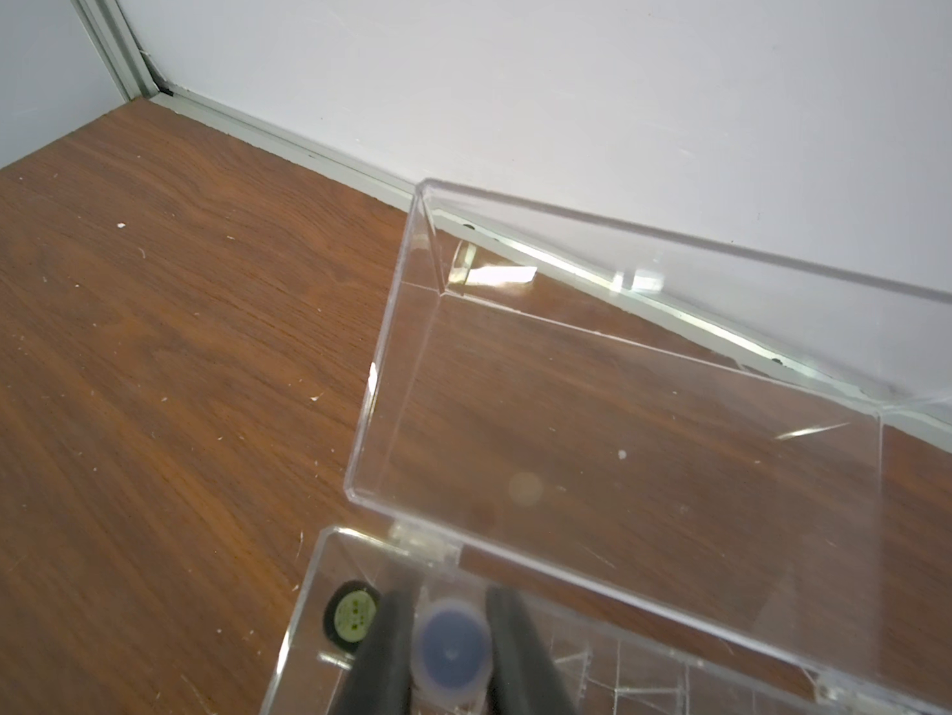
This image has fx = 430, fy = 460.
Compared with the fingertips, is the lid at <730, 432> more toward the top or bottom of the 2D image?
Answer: top
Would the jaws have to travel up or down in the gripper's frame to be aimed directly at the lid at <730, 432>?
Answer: down
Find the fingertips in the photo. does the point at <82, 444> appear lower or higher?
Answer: higher
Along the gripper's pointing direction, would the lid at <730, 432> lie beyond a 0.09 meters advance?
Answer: yes
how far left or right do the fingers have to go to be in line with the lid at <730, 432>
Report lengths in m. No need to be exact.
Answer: right by 0.19
